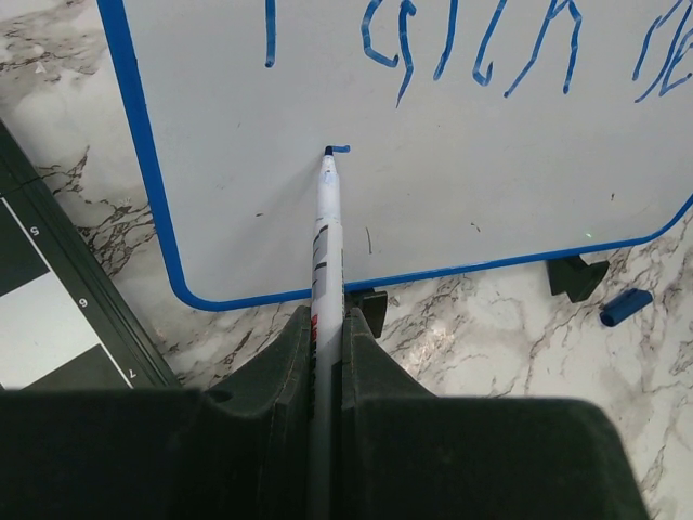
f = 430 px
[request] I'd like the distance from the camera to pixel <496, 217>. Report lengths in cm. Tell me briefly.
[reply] Pixel <496, 217> lies at roughly 21.2cm from the camera.
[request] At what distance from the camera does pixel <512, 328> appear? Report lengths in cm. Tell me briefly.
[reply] The z-distance from the camera to pixel <512, 328> is 26.8cm.
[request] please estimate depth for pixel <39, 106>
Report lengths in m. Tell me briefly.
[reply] The depth of pixel <39, 106> is 0.201m.
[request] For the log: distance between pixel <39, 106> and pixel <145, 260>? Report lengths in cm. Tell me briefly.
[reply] Pixel <39, 106> and pixel <145, 260> are 8.9cm apart.
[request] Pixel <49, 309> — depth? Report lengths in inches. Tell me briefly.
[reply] Measured from the camera, pixel <49, 309> is 6.7in away.
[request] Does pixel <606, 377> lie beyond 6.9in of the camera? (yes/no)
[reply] yes
